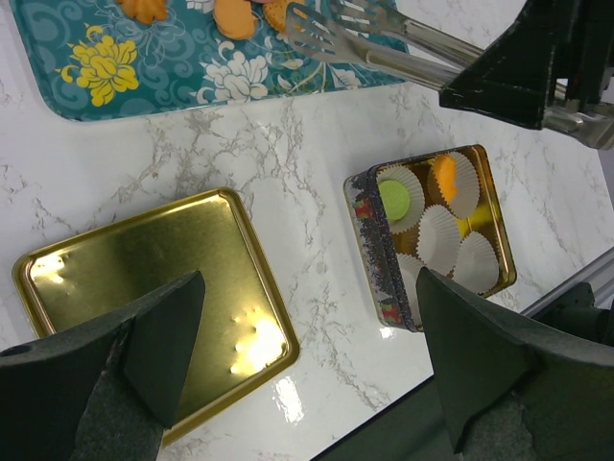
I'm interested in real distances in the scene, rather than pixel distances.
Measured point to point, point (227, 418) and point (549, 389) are 31.7 centimetres apart.
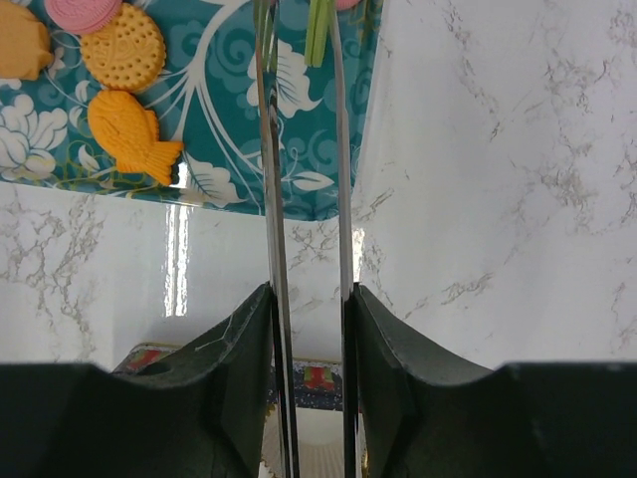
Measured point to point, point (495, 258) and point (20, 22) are 32.3 centimetres apart.
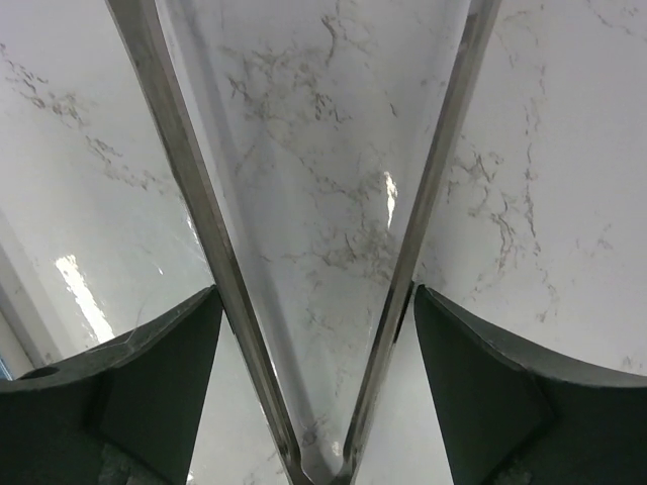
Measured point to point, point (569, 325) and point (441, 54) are 11.5 centimetres apart.
